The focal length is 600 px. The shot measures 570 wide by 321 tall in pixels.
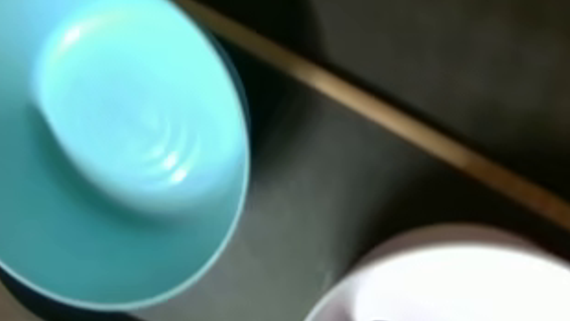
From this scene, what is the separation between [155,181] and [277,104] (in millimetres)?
62

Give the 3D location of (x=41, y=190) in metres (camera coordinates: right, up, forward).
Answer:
(-0.101, -0.013, 0.242)

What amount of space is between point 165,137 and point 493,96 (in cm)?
12.5

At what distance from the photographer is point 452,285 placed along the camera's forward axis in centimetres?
23.3

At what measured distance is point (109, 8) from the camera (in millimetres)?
221

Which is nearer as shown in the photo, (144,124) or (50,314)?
(144,124)

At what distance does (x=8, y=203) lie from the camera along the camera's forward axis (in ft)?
0.748

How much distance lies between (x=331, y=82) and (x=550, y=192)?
8.8cm

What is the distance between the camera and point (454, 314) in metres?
0.236

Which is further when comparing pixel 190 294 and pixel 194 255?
pixel 190 294

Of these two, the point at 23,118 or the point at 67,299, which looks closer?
the point at 67,299

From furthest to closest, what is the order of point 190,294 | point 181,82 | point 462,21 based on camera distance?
point 190,294
point 181,82
point 462,21

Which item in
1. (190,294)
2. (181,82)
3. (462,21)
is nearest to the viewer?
(462,21)

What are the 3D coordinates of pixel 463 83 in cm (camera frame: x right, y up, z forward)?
(6.3, 2.7, 21.5)

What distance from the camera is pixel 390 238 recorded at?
0.235m

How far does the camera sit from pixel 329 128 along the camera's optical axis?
0.747 ft

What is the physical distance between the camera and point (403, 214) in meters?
0.232

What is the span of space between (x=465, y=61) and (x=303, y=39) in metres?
0.058

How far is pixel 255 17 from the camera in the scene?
0.727ft

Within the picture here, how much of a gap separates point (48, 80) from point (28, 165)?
3.6 centimetres

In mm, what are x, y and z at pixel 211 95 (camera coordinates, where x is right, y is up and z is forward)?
(-29, 25, 230)

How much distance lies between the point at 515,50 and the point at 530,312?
9.8cm

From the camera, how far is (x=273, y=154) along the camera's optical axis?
0.235m
